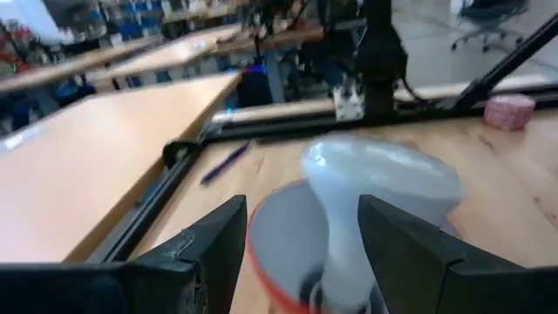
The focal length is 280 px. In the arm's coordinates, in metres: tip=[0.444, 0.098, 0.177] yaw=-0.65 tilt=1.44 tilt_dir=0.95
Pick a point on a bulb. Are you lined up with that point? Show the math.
Bulb: at (355, 166)
Spot straight below the gripper: below the image
Error right in the image ≈ 0.023 m
Error up in the image ≈ 0.020 m
Image right, in the arm's axes = (cos(yaw), sin(yaw)) = (cos(-0.65), sin(-0.65)) = (0.796, -0.605)
Image up, in the arm's axes = (-sin(yaw), cos(yaw)) = (0.605, 0.796)
Move = error right × image right + error up × image up = 0.023 × (0.796, -0.605) + 0.020 × (0.605, 0.796) = (0.030, 0.002) m
Target = tip + move = (0.444, 0.098) + (0.030, 0.002) = (0.474, 0.100) m
Distance to move = √(0.030² + 0.002²) = 0.030 m
Lined up (within 0.02 m)? 0.030 ≥ 0.02, so no
